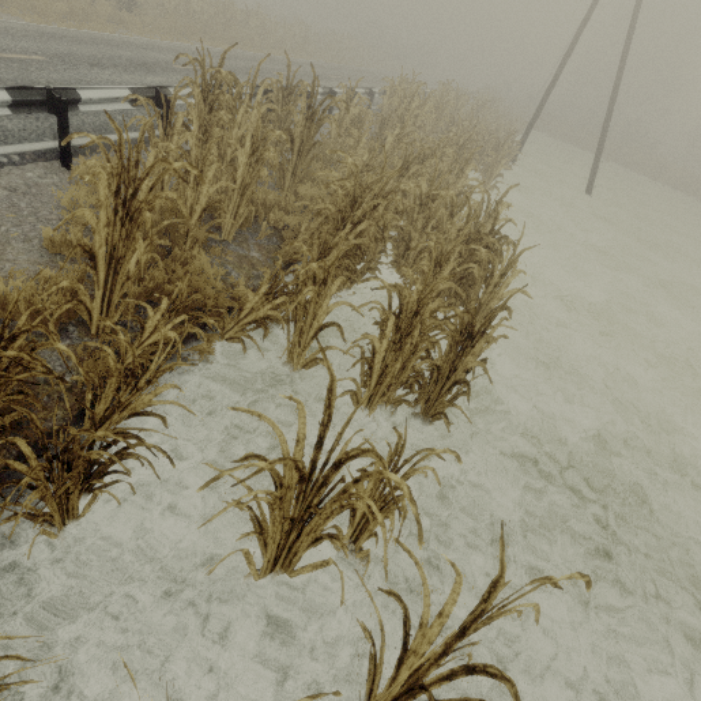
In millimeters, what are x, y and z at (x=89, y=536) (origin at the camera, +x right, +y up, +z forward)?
(-1795, -1281, 3018)

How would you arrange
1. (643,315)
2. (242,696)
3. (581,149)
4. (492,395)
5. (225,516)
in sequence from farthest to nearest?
(581,149) > (643,315) > (492,395) > (225,516) > (242,696)

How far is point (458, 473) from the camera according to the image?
14.9ft

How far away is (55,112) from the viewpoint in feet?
18.5

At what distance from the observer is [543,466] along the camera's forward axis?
16.6ft

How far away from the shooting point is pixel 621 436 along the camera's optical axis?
19.9ft

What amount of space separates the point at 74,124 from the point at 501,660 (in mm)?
8923

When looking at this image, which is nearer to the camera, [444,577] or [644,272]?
[444,577]

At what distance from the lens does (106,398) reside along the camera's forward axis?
300 centimetres

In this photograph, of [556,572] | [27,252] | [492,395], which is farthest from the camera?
[492,395]

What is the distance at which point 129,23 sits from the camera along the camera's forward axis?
55.7 ft

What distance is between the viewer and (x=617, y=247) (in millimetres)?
15255

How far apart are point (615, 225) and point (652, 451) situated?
51.9 feet

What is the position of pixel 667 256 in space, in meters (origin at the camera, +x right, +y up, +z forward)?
(12.15, 3.60, 16.57)

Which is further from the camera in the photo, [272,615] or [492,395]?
[492,395]

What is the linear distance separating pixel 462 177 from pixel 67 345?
825 cm

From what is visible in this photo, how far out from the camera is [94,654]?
2561 mm

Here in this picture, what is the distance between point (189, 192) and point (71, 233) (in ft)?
4.12

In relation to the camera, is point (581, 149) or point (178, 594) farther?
point (581, 149)

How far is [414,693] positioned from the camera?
2140 mm

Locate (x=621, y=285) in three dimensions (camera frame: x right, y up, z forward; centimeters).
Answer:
(739, 178, 1182)
